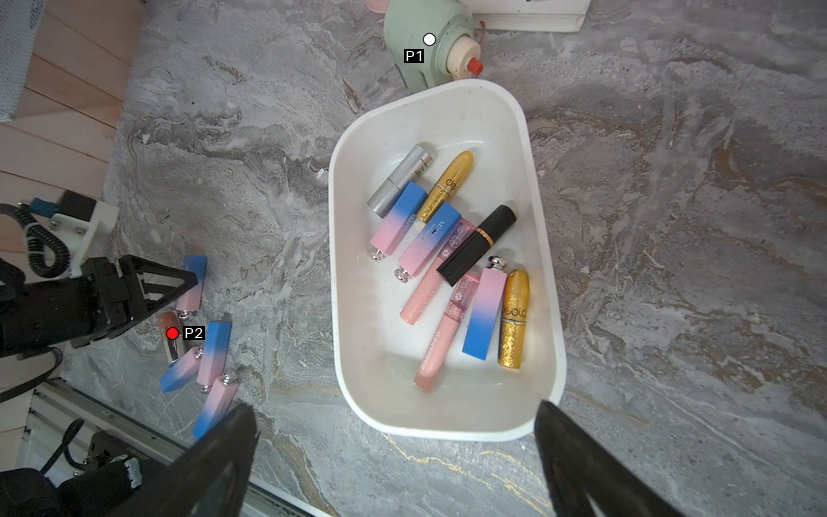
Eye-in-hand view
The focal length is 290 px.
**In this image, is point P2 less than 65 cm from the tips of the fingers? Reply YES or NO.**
YES

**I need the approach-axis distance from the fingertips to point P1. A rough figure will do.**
21 cm

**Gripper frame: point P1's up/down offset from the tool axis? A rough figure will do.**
up by 13 cm

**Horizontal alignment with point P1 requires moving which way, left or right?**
right

